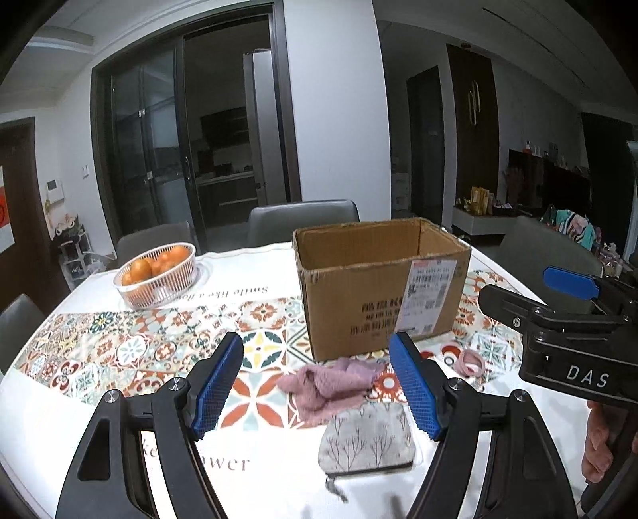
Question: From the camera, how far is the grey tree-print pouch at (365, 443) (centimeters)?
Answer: 20 cm

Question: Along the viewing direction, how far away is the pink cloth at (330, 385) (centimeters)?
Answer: 25 cm

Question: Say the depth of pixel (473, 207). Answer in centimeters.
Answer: 209 cm

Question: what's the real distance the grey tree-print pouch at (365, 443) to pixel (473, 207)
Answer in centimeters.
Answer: 259 cm

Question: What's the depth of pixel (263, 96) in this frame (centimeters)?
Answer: 130 cm

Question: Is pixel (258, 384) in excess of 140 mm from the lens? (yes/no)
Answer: yes

